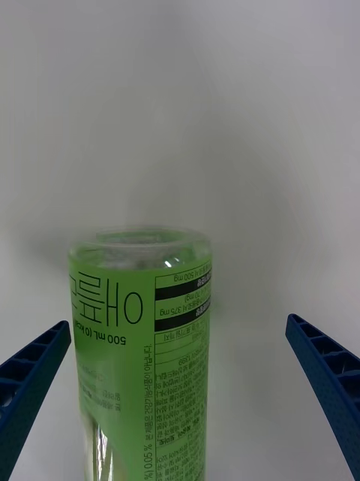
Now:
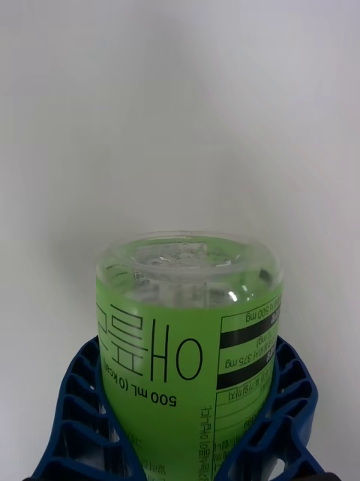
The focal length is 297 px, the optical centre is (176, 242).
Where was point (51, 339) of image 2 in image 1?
[13, 332]
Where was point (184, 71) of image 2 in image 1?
[99, 52]
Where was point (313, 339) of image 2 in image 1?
[261, 311]
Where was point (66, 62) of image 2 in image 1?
out of view
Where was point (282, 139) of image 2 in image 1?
[207, 112]
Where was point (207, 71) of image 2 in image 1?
[122, 49]
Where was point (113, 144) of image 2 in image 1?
[40, 137]
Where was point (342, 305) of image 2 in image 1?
[286, 275]
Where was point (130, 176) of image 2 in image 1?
[61, 168]
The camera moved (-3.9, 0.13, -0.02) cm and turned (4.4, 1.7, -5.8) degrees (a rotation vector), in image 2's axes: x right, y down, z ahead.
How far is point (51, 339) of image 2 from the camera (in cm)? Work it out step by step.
In image 1: (13, 332)
Lens distortion: small
Without the rotation = (13, 332) rotated by (-4.4, -1.7, 5.8) degrees = (-13, 341)
Shift in x = -13 - 51 = -64 px
Pixels from centre = -13 - 176 = -189 px
Depth = (focal length · move right - pixels from centre · move ahead) / shift = (297 · (-3.9) - (-189) · (-0.02)) / (-64) = (-1158.3 - 3.78) / (-64) = -1162.08 / (-64) = 18.2 cm
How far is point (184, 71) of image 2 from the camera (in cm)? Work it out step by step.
In image 1: (99, 52)
Lens distortion: small
Without the rotation = (99, 52) rotated by (-4.4, -1.7, 5.8) degrees = (111, 75)
Shift in x = 111 - 184 = -73 px
Pixels from centre = 111 - 176 = -65 px
Depth = (focal length · move right - pixels from centre · move ahead) / shift = (297 · (-3.9) - (-65) · (-0.02)) / (-73) = (-1158.3 - 1.3) / (-73) = -1159.6 / (-73) = 15.9 cm
